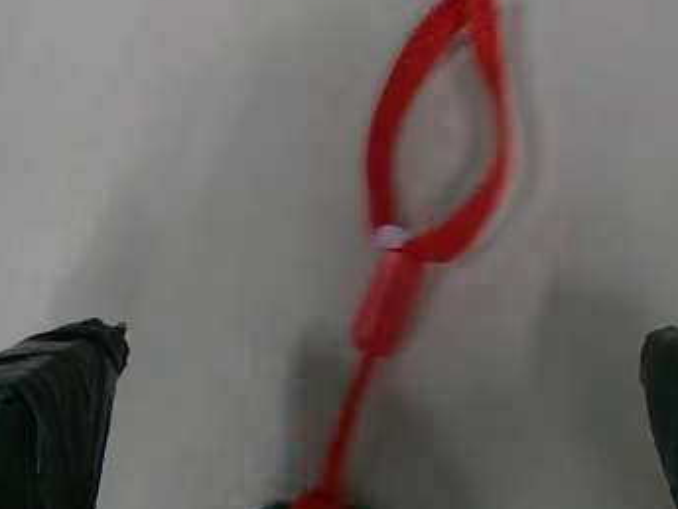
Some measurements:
Question: What is the depth value of the spot at pixel (2, 127)?
Answer: 7 in.

Question: What's the depth of the spot at pixel (489, 496) in this frame?
Answer: 5 in.

Question: Which of the two, the spot at pixel (531, 271) or the spot at pixel (2, 93), is further from the camera?
Answer: The spot at pixel (2, 93).

Question: Need depth of the spot at pixel (594, 200) from the camera.
Answer: 5 in.

Question: Please give distance of the spot at pixel (489, 496) from the spot at pixel (594, 200).
Answer: 2 in.

Question: Measure the straight-line distance from the spot at pixel (2, 127) to the spot at pixel (552, 221).
Answer: 5 in.

Question: need distance the spot at pixel (493, 464) to the spot at pixel (2, 93)
Answer: 5 in.

